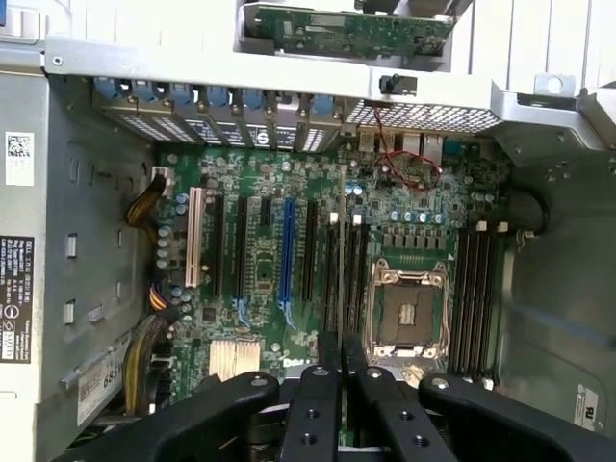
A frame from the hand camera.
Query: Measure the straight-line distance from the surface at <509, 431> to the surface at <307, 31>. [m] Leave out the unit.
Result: 0.306
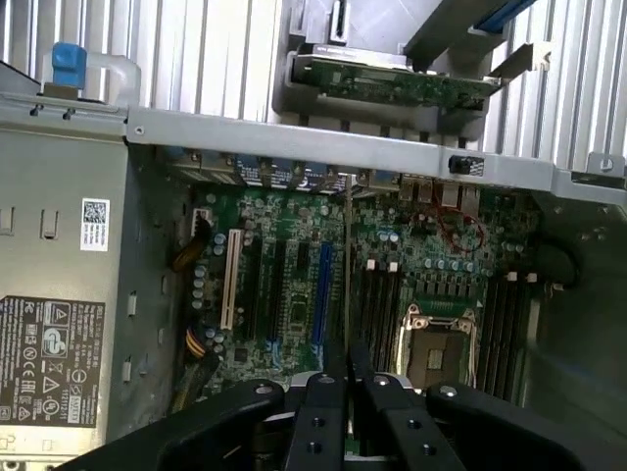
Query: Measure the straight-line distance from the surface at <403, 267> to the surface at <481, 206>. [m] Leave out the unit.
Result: 0.101
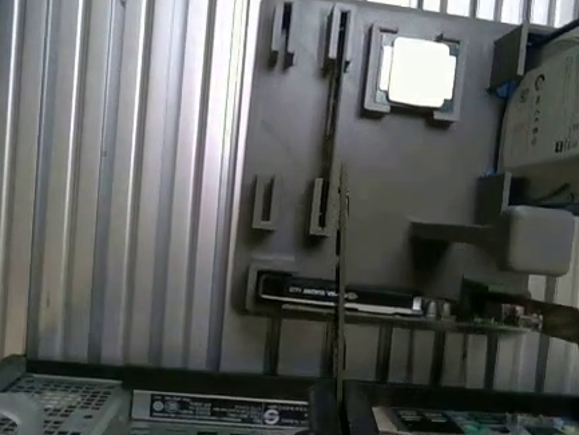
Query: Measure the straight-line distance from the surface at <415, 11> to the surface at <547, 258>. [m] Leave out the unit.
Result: 0.211
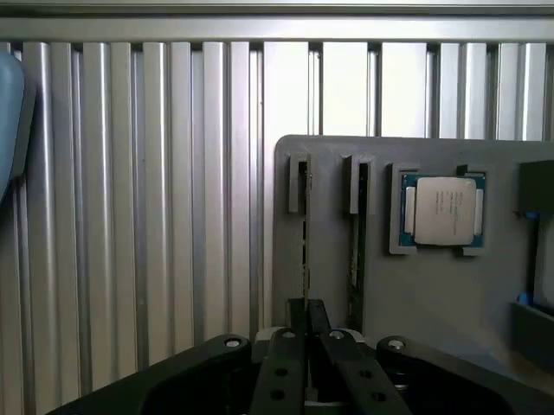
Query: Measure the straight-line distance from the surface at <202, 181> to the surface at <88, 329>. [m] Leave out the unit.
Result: 0.131
